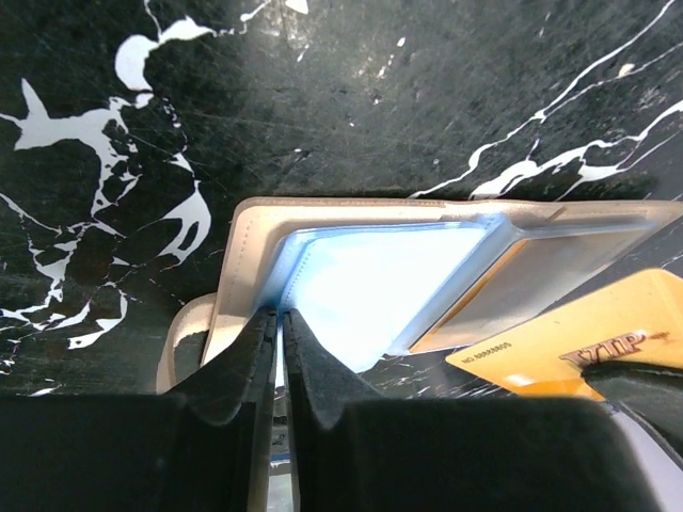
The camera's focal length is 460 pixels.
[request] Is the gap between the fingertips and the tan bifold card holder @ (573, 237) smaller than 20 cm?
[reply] Yes
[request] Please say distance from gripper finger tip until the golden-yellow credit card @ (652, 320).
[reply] Around 107 mm
